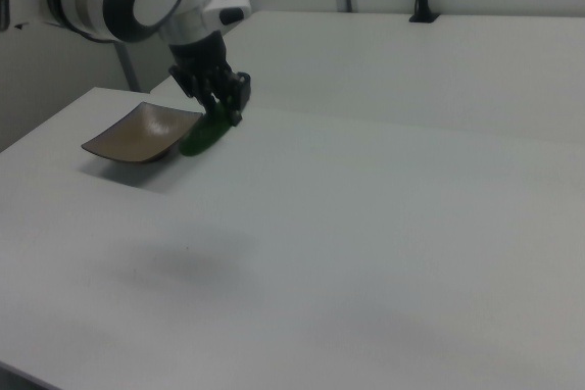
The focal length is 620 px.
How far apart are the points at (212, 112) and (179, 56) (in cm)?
14.8
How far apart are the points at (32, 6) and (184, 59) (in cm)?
20.6
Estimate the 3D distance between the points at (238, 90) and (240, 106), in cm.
3.5
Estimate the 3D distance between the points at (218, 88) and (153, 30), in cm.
18.8
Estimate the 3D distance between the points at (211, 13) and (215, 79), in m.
0.11
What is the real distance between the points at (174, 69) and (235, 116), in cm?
11.6
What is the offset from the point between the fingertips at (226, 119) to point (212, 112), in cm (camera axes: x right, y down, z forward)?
-2.1, -1.1, 0.0
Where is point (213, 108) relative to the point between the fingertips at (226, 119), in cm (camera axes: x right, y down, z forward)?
-1.9, -1.8, 0.0
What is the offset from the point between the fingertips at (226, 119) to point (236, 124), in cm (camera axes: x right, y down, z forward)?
1.8, 0.7, -2.0
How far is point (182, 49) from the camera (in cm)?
84.1
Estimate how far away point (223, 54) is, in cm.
87.6
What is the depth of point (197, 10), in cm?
80.0
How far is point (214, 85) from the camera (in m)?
0.90
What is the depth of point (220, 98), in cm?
91.7
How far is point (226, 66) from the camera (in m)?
0.89
